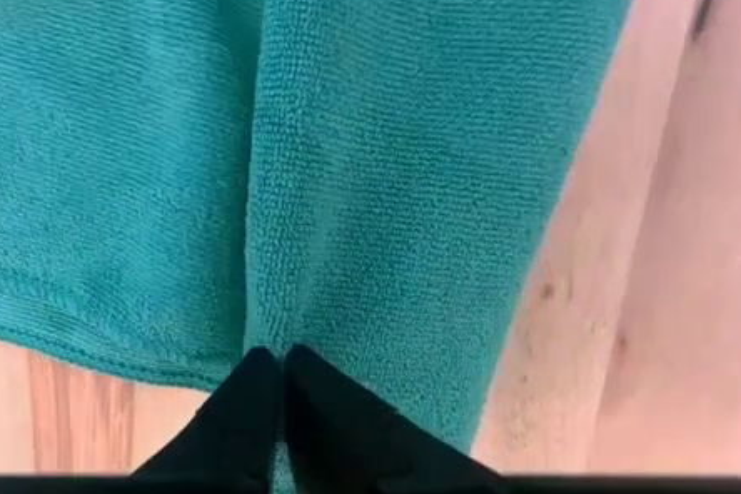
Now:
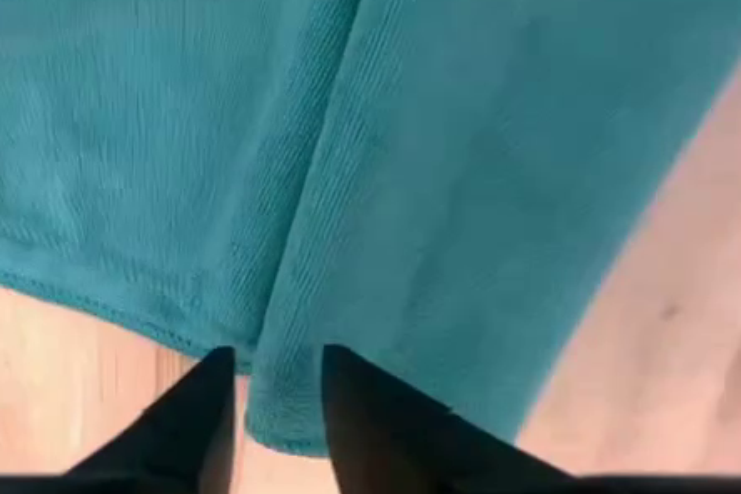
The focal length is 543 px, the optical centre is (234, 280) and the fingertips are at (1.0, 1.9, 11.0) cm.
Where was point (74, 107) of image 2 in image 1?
out of view
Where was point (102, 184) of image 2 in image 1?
out of view
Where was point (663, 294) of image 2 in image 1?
[538, 274]
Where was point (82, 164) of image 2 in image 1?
out of view
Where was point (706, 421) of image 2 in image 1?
[594, 410]
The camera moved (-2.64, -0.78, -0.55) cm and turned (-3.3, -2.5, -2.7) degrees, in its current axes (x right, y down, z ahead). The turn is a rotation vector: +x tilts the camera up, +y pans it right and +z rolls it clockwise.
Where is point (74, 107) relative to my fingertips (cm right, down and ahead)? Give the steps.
Match in image 1: out of view, so can't triangulate
Depth by eye ≈ 13.6 cm
Right of the camera = (x - centre x) × depth / focal length = (74 - 234) × 13.6 / 543 = -4.0 cm
Down from the camera = (y - centre y) × depth / focal length = (107 - 280) × 13.6 / 543 = -4.3 cm
From the fingertips = (right, down, depth) - fingertips = (-4.0, -4.3, 13.6) - (1.0, 1.9, 11.0) = (-5.0, -6.2, 2.6) cm
Between the fingers? no
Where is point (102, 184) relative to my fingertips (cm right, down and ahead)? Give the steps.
Match in image 1: out of view, so can't triangulate
Depth by eye ≈ 14.0 cm
Right of the camera = (x - centre x) × depth / focal length = (102 - 234) × 14.0 / 543 = -3.4 cm
Down from the camera = (y - centre y) × depth / focal length = (184 - 280) × 14.0 / 543 = -2.5 cm
From the fingertips = (right, down, depth) - fingertips = (-3.4, -2.5, 14.0) - (1.0, 1.9, 11.0) = (-4.4, -4.4, 3.0) cm
Between the fingers? no
